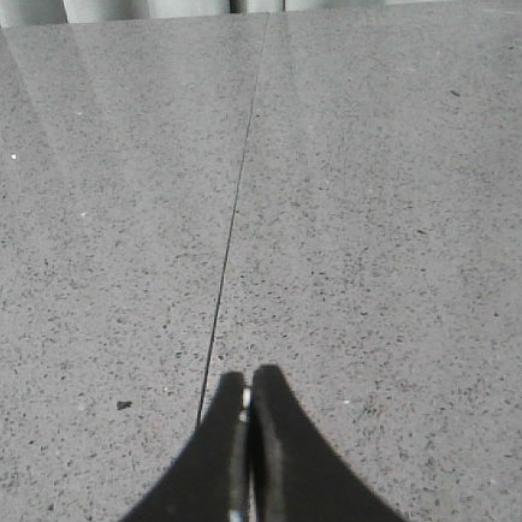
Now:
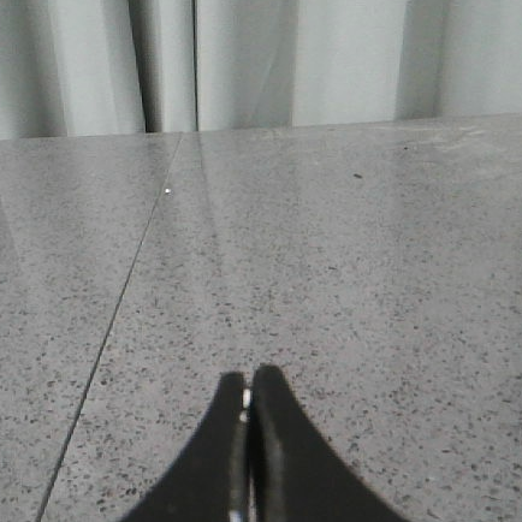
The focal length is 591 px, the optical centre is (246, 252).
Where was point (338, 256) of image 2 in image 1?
[428, 216]
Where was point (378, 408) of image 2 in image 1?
[453, 406]
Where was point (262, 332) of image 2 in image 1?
[353, 310]
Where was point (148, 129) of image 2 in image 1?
[233, 8]
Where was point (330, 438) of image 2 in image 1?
[409, 434]
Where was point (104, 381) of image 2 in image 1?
[221, 356]
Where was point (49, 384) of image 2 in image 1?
[177, 355]
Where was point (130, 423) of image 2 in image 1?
hidden
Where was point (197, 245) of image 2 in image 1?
[291, 193]
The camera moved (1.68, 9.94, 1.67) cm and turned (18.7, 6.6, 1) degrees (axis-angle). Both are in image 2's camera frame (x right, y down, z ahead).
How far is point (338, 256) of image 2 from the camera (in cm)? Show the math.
Same point in image 1: (428, 216)
Lens distortion: small
Corrected for the turn = (428, 216) rotated by (-18.7, -6.6, -1) degrees = (361, 408)
Disparity in y = 408 - 256 = 152 px
Pixels from centre = 408 - 252 = 156 px
Depth = (focal length * move down - pixels from centre * move ahead) / disparity = (591 * 9.94 - 156 * 1.67) / 152 = (5874.54 - 260.52) / 152 = 5614.02 / 152 = 36.9 cm
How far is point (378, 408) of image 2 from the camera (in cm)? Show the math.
Same point in image 1: (453, 406)
Lens distortion: small
Corrected for the turn = (453, 406) rotated by (-18.7, -6.6, -1) degrees = (409, 626)
Disparity in y = 626 - 408 = 218 px
Pixels from centre = 626 - 252 = 374 px
Depth = (focal length * move down - pixels from centre * move ahead) / disparity = (591 * 9.94 - 374 * 1.67) / 218 = (5874.54 - 624.58) / 218 = 5249.96 / 218 = 24.1 cm
